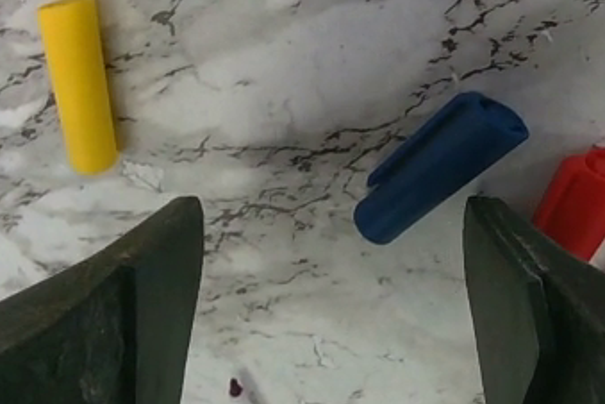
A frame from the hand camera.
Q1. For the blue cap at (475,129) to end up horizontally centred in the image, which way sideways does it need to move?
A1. left

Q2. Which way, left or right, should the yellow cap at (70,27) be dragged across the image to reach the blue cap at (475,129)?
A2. right

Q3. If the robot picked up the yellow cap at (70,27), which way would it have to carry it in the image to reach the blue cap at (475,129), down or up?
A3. down

